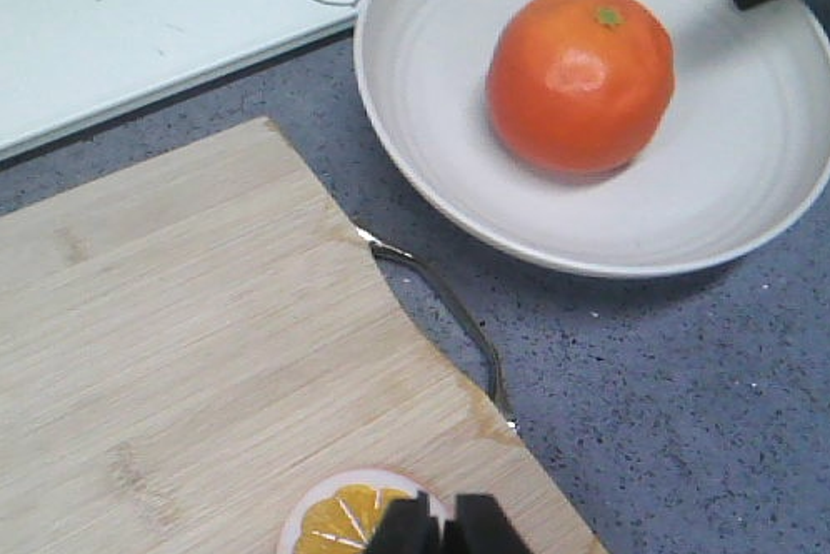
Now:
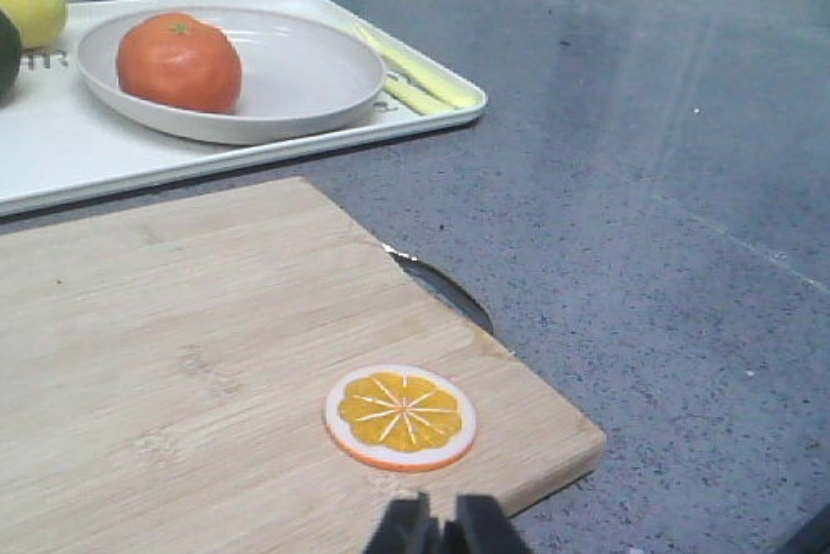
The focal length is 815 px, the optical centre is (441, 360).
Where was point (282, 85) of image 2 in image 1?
out of view
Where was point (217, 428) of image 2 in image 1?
out of view
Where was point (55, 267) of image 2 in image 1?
out of view
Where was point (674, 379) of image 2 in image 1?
[716, 435]
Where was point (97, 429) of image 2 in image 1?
out of view
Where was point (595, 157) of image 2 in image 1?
hidden
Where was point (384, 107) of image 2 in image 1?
out of view
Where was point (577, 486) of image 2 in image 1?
out of view
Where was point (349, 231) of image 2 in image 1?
[322, 219]
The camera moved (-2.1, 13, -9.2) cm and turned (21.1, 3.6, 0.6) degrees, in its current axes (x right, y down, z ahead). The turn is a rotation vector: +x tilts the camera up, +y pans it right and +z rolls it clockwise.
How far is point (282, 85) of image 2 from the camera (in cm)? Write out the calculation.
Same point in image 1: out of view, so can't triangulate
Depth by eye ≈ 58.3 cm
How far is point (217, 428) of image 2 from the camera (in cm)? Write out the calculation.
Same point in image 1: out of view, so can't triangulate
Depth by eye ≈ 29.8 cm
